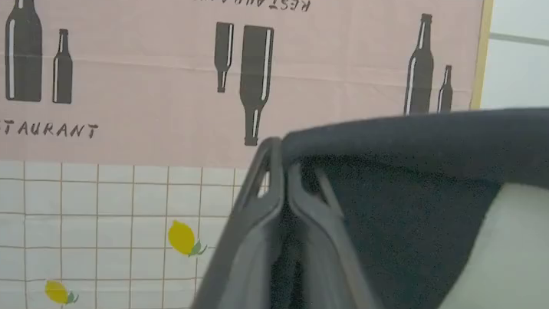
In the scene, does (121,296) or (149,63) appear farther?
(121,296)

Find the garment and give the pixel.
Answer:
(547, 289)

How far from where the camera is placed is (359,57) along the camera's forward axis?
0.56 meters

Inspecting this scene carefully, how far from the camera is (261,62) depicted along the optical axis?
1.792 feet

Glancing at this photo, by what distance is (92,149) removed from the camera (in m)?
0.54

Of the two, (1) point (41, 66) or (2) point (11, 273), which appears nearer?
(1) point (41, 66)

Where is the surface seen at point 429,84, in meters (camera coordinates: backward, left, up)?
(-0.585, -0.244, 0.111)

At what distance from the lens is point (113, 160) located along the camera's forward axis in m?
0.55

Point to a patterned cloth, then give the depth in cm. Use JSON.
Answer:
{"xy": [124, 67], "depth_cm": 52.1}

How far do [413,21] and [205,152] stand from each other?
0.37 metres

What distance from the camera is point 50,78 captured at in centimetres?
51.2

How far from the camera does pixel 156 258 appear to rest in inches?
22.93

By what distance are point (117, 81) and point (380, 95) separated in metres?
0.40

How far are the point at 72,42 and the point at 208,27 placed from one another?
192mm

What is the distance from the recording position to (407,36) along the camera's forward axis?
558 mm

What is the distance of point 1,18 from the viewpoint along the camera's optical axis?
19.20 inches

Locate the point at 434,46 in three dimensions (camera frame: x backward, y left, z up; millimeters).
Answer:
(-563, -246, 167)

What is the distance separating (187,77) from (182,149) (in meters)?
0.11
